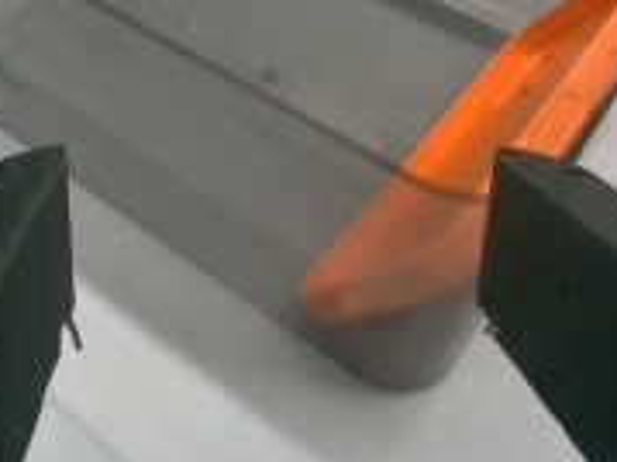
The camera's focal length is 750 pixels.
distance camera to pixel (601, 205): 3 in
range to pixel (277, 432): 9 in
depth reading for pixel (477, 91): 11 in
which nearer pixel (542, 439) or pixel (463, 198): pixel (463, 198)
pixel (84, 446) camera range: 8 in
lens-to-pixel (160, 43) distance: 6 in
